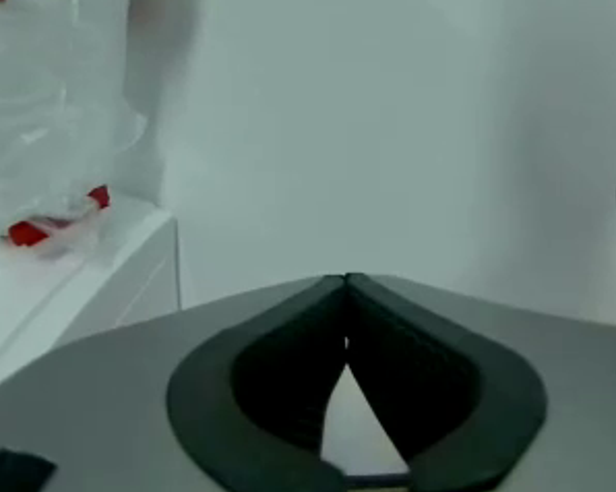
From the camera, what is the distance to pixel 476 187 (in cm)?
35.1

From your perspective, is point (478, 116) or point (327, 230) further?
point (327, 230)

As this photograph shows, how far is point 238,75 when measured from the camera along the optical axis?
296 millimetres

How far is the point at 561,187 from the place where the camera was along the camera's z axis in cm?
34.8

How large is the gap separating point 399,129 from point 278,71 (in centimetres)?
15.1

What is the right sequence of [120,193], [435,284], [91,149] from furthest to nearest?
1. [435,284]
2. [120,193]
3. [91,149]

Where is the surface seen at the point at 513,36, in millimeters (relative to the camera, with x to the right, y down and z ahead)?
(236, -223, 249)

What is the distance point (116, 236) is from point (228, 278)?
0.17 m

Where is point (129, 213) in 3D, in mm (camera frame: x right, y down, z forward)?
(-202, -26, 338)

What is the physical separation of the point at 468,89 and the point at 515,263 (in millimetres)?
270

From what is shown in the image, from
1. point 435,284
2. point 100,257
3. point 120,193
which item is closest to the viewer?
point 100,257

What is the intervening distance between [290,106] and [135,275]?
239 mm

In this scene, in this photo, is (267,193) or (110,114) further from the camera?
(267,193)

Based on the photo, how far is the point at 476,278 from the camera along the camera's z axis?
0.42 metres

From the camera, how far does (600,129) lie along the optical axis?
301mm

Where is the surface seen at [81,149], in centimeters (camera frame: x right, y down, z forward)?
(-19.1, -6.6, 22.7)

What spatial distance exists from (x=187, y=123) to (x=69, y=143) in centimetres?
14.3

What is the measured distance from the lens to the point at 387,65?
28.0cm

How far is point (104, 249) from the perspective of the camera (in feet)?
0.93

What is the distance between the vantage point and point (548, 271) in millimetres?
423

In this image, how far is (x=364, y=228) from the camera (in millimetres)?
386

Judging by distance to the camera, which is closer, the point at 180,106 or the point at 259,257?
the point at 180,106

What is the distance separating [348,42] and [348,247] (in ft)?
0.81
